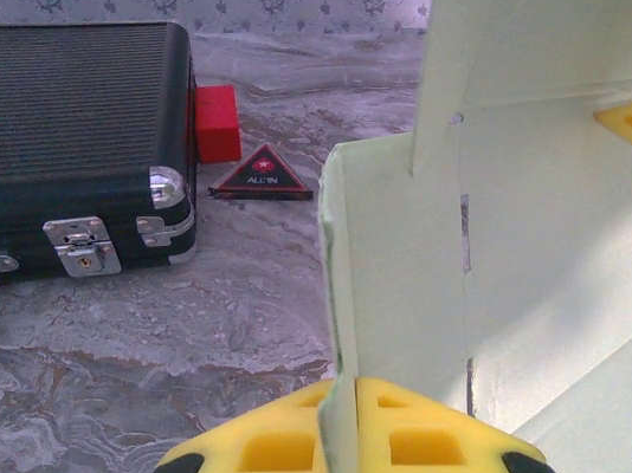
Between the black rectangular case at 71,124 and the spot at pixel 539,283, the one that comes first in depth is the spot at pixel 539,283.
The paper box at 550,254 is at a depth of 0.141m.
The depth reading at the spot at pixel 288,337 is 0.244m.
